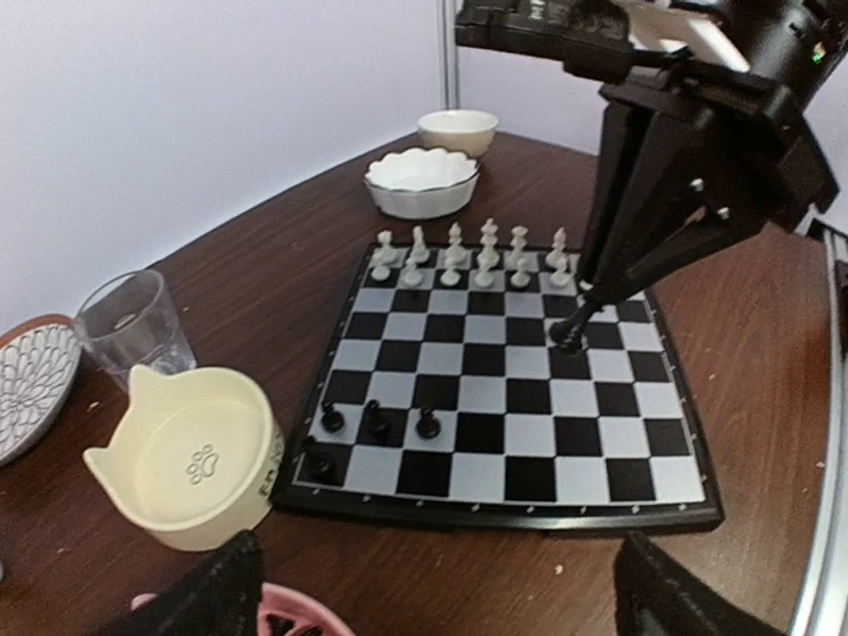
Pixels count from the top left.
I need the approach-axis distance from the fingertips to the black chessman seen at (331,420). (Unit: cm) 17.0 cm
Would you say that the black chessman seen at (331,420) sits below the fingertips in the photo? no
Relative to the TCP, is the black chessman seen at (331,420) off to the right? no
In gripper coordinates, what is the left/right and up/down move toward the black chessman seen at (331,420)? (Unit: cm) left by 7.1 cm / down by 8.3 cm
